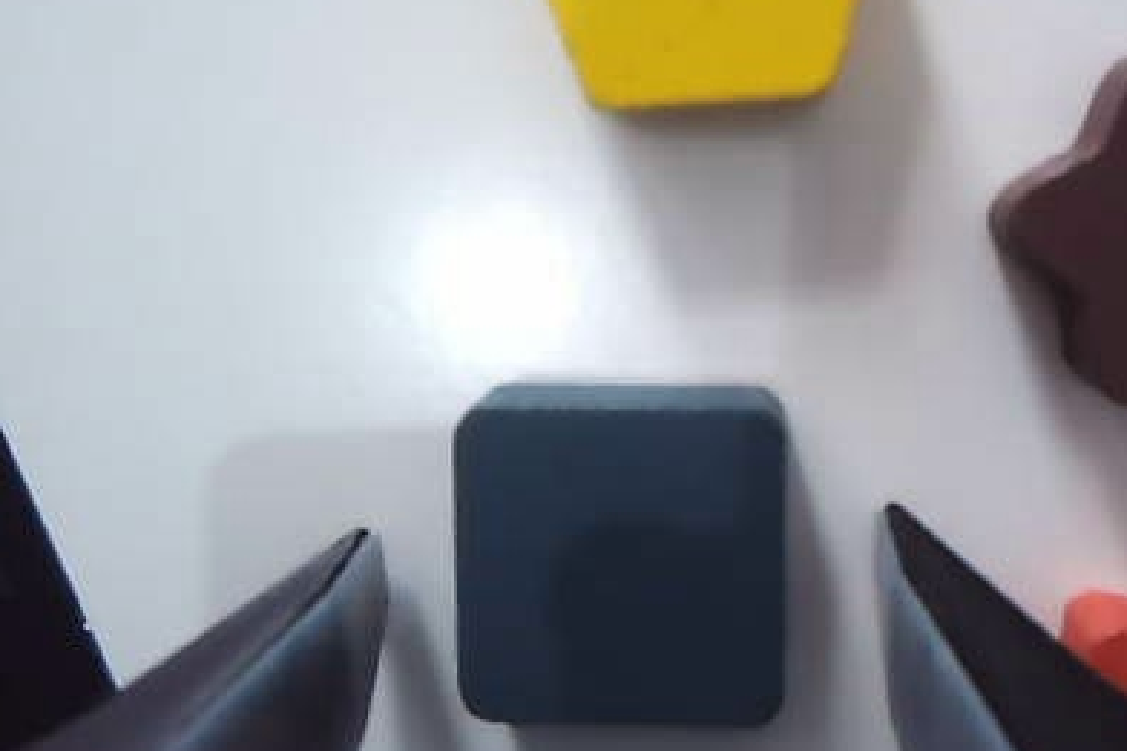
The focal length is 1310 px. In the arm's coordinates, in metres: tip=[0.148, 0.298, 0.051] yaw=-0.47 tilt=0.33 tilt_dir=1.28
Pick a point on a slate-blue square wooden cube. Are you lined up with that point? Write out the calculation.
Slate-blue square wooden cube: at (619, 507)
Where the gripper would land: (625, 556)
Offset right in the image ≈ 0.000 m
Offset up in the image ≈ 0.008 m
Image right, in the arm's axes = (cos(yaw), sin(yaw)) = (cos(-0.47), sin(-0.47)) = (0.892, -0.453)
Image up, in the arm's axes = (-sin(yaw), cos(yaw)) = (0.453, 0.892)
Move = offset right × image right + offset up × image up = 0.000 × (0.892, -0.453) + 0.008 × (0.453, 0.892) = (0.004, 0.007) m
New position = tip + move = (0.148, 0.298) + (0.004, 0.007) = (0.152, 0.305) m
Length of the move = √(0.004² + 0.007²) = 0.008 m
Lined up (within 0.02 m)? 0.008 < 0.02, so yes
